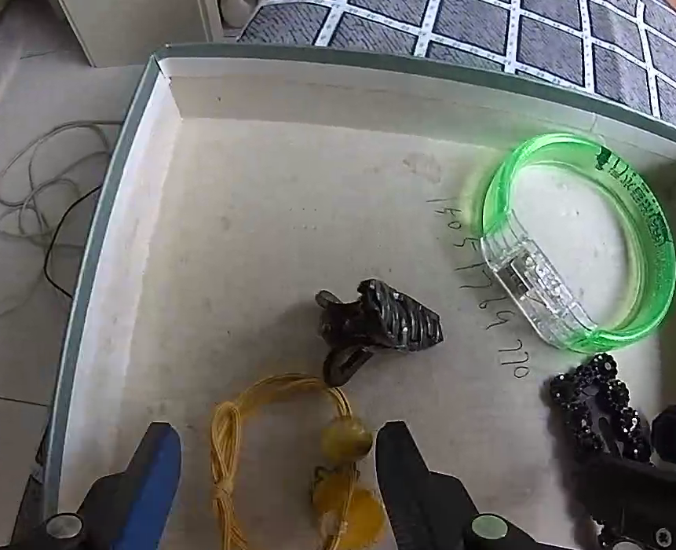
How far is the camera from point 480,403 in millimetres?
140

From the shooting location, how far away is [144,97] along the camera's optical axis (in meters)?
0.14

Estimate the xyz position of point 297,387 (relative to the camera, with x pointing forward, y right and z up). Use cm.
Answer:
(13.8, -1.1, -3.3)

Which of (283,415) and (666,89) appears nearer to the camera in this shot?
(283,415)

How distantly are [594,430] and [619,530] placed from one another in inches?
1.37

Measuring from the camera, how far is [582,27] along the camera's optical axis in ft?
0.69

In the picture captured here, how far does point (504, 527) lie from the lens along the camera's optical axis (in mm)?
74

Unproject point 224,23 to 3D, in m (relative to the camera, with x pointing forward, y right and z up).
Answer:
(0.903, -0.221, 0.531)

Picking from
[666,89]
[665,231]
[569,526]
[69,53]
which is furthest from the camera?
[69,53]

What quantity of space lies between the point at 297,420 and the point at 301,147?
0.09m

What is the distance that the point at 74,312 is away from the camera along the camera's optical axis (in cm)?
11.1

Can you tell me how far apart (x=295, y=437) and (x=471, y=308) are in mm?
67

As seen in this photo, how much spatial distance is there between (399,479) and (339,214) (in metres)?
0.09

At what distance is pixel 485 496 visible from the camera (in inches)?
5.15

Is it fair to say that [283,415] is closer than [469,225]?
Yes

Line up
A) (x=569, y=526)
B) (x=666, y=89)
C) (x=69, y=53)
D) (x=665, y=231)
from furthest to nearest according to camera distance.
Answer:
(x=69, y=53), (x=666, y=89), (x=665, y=231), (x=569, y=526)

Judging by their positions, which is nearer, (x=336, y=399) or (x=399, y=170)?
(x=336, y=399)

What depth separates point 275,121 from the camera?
0.555 feet

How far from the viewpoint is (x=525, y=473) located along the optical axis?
0.13 meters

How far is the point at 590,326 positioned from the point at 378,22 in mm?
153

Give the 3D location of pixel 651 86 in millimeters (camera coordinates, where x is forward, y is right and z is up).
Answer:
(202, 166, 100)

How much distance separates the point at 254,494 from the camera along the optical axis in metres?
0.13

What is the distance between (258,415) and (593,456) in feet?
0.35
